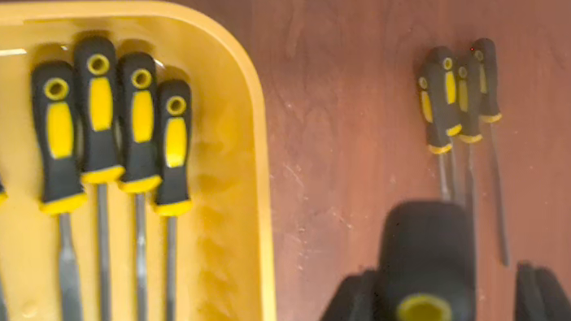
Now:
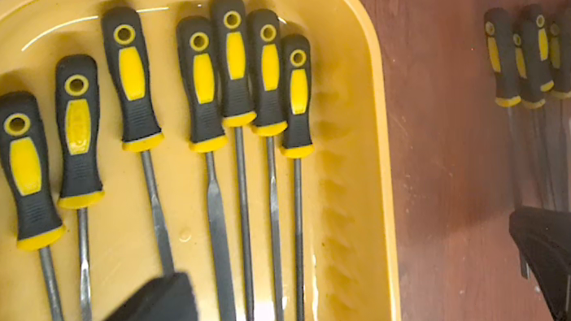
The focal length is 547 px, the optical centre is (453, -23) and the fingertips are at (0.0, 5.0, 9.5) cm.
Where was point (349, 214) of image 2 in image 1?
[228, 277]
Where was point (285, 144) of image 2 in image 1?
[158, 200]
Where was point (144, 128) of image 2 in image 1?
out of view
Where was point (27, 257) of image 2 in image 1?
out of view
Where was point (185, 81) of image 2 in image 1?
[38, 132]
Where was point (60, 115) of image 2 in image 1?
out of view
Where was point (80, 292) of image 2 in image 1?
out of view
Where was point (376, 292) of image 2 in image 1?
out of view
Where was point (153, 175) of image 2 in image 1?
out of view
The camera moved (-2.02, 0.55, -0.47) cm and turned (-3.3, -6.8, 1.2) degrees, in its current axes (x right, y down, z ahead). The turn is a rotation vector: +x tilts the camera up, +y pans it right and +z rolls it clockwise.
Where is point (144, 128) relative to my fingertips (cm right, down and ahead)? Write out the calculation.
Match in image 1: out of view, so can't triangulate
Depth by eye ≈ 25.1 cm
Right of the camera ≈ -14.2 cm
Down from the camera ≈ 6.5 cm
From the fingertips = (right, down, depth) − fingertips = (-14.2, 6.5, 25.1) − (0.0, 5.0, 9.5) = (-14.2, 1.5, 15.6) cm
Between the fingers? no
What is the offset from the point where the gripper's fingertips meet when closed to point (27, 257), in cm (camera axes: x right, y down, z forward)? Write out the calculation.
Match in image 1: out of view, so can't triangulate
Depth by eye ≈ 23.3 cm
Right of the camera ≈ -18.3 cm
Down from the camera ≈ 11.2 cm
From the fingertips = (right, down, depth) − fingertips = (-18.3, 11.2, 23.3) − (0.0, 5.0, 9.5) = (-18.3, 6.2, 13.8) cm
Between the fingers? no
